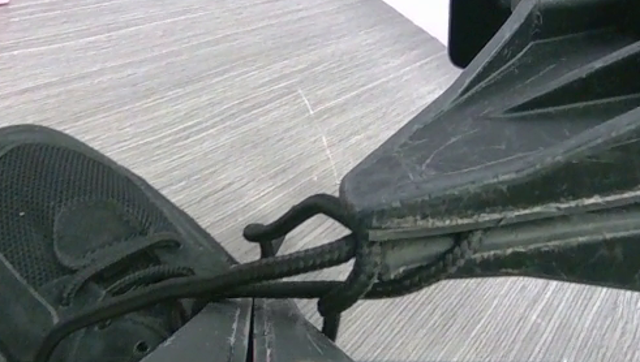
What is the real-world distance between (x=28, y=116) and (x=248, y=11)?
23.8 cm

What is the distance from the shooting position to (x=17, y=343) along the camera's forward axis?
15.1 cm

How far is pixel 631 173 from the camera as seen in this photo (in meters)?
0.09

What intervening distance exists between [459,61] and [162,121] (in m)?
0.19

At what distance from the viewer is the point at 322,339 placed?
0.310ft

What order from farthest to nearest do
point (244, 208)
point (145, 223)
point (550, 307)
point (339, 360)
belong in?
1. point (550, 307)
2. point (244, 208)
3. point (145, 223)
4. point (339, 360)

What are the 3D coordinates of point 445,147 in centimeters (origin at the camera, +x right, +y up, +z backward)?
(2.2, 0.6, -10.5)

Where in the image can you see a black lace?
(284,271)

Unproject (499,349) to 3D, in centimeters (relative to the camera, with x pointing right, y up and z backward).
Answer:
(9.7, -9.2, -31.2)

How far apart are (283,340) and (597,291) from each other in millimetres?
355

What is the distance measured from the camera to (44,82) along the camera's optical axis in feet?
1.04

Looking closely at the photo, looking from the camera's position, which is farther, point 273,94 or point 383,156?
point 273,94

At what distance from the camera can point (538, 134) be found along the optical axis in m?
0.10

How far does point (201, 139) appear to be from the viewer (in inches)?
13.29

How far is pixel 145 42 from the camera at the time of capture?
390 mm

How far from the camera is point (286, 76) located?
1.409ft

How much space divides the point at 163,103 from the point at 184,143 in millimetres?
38
